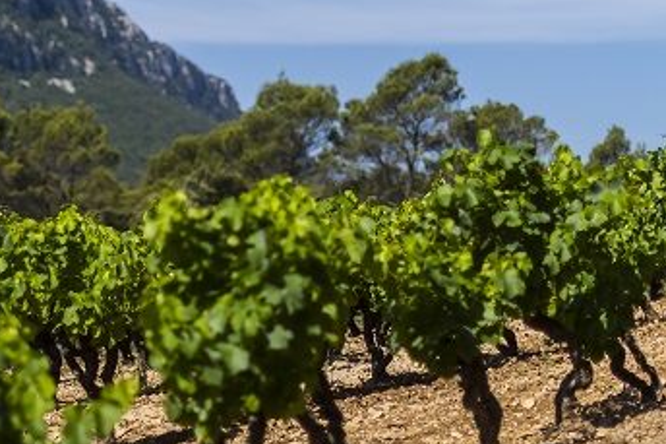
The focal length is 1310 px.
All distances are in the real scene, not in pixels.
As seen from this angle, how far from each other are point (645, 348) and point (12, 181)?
152 ft

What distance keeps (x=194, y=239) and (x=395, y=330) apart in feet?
11.9

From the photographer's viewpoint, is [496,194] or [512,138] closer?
[496,194]

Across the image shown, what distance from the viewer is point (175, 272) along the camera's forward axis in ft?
37.0

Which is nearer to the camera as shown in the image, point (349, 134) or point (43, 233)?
point (43, 233)

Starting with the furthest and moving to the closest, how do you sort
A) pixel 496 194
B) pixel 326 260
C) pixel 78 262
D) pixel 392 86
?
1. pixel 392 86
2. pixel 78 262
3. pixel 496 194
4. pixel 326 260

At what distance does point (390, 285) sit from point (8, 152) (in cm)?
5841

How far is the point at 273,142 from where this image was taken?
70.8 metres

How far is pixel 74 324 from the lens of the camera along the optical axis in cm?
1983

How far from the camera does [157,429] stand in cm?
2048

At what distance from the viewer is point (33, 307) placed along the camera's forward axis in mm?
19644

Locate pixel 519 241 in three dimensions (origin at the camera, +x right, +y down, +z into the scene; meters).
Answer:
(2.06, 0.20, 15.06)

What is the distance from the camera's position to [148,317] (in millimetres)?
10794

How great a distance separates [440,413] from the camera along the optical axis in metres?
19.1

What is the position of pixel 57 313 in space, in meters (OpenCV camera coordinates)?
(-4.28, 1.43, 20.16)

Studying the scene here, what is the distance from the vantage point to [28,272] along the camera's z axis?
1958 cm

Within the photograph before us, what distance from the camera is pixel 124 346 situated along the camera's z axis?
2804cm

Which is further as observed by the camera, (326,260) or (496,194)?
(496,194)

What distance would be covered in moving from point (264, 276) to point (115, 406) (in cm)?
268

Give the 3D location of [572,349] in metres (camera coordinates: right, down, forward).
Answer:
(2.82, 1.51, 16.27)

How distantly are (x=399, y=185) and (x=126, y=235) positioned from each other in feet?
146

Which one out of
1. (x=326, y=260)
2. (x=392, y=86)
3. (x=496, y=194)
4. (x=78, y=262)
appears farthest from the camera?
(x=392, y=86)

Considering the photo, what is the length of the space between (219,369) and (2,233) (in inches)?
530
